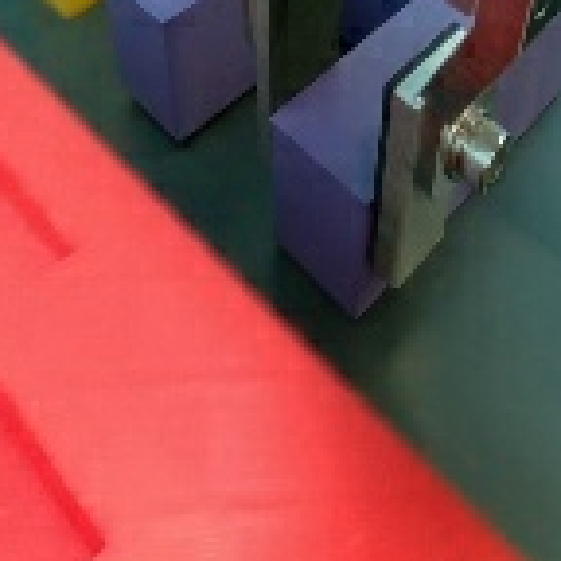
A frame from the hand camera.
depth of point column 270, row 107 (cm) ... 15.3
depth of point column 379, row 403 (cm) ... 13.9
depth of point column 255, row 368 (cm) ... 8.0
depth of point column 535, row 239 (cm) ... 16.2
